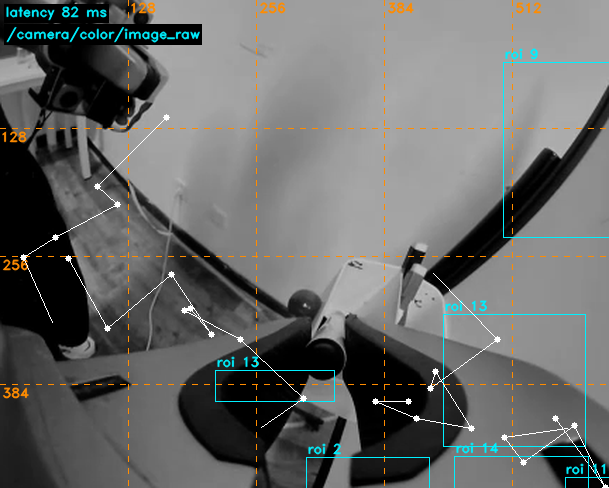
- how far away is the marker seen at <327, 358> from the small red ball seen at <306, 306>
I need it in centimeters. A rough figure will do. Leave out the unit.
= 8
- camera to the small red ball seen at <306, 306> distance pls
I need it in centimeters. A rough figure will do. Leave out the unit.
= 18
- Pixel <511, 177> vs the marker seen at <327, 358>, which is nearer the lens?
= marker seen at <327, 358>
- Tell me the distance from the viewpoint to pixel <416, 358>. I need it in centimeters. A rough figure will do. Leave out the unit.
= 7
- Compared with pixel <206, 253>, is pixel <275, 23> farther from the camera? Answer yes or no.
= No.
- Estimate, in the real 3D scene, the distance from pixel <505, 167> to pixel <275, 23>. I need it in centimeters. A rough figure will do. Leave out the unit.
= 78
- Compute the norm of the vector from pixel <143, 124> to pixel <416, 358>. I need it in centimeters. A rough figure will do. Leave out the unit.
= 132
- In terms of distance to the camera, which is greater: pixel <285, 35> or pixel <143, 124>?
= pixel <143, 124>
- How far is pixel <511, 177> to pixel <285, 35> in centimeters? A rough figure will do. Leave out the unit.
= 76
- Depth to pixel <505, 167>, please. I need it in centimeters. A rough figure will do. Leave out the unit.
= 40
